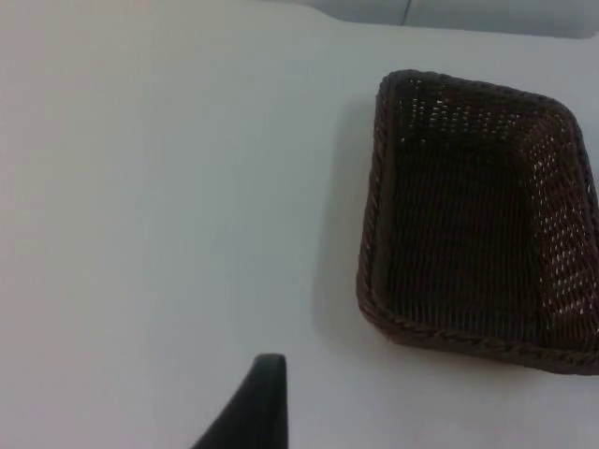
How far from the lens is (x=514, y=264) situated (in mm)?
514

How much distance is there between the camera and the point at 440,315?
46.8cm

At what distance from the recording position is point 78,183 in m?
0.496

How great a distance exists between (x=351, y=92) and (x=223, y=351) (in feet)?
1.106

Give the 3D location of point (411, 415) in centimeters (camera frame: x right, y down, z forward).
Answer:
(7.9, 13.3, 42.2)

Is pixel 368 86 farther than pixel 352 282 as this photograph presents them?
Yes

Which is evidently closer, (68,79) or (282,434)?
(282,434)

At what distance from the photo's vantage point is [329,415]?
0.412m

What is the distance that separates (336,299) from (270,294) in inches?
2.16

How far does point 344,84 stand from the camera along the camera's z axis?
2.090 ft

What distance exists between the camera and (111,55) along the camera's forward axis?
601 millimetres

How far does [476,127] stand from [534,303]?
0.189 meters

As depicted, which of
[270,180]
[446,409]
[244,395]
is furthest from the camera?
[270,180]

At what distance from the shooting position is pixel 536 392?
451 mm

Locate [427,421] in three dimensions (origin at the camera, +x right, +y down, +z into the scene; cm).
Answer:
(9.1, 13.6, 42.2)

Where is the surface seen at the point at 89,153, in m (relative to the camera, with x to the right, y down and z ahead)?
(-0.191, -0.073, 0.518)

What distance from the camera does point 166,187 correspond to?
51.0 centimetres

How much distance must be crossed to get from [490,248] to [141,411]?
0.324 m

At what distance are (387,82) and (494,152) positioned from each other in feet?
0.457

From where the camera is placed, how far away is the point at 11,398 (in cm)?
38.4

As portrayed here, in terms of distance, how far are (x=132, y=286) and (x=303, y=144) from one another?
0.224 meters

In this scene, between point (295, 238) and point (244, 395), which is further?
point (295, 238)

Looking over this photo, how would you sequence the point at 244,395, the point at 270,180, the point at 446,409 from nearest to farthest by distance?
the point at 244,395 < the point at 446,409 < the point at 270,180
